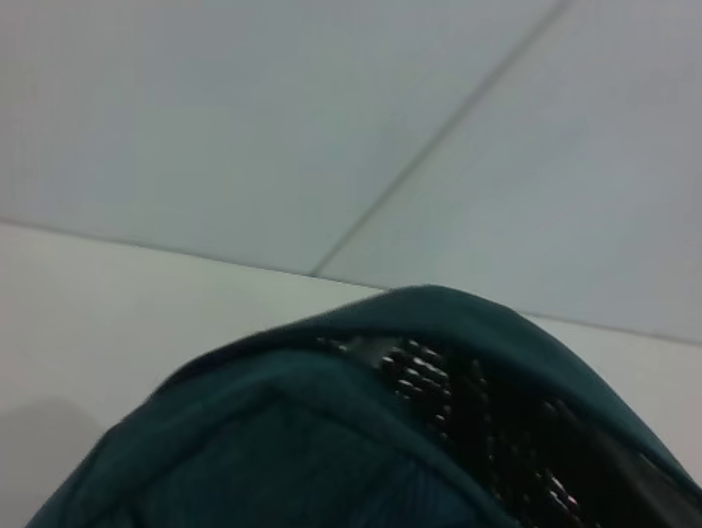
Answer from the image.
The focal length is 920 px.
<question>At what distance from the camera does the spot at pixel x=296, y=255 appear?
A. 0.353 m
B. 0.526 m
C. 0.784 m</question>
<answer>B.</answer>
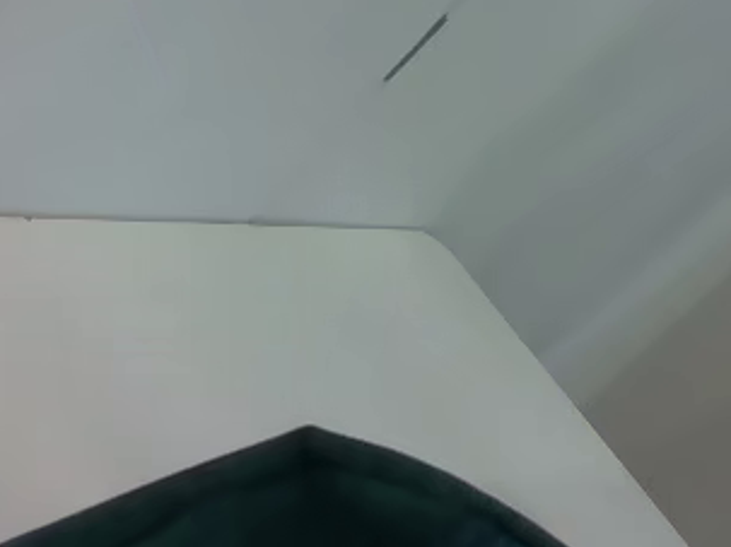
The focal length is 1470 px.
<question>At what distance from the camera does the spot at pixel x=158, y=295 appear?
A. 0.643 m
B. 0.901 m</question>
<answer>A.</answer>
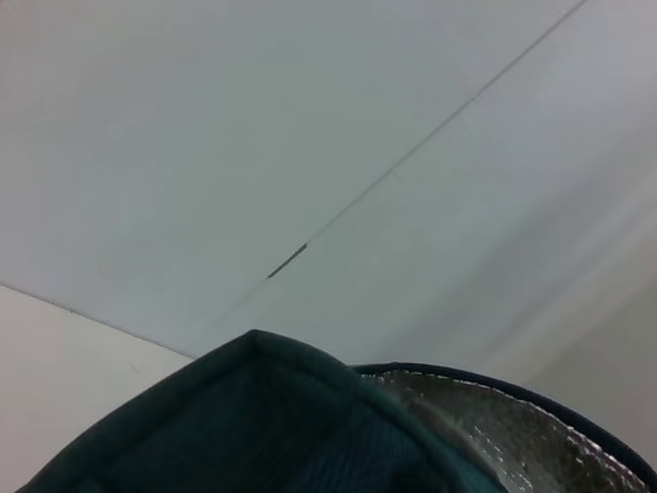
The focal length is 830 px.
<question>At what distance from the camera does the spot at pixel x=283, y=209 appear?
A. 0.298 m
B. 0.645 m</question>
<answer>B.</answer>
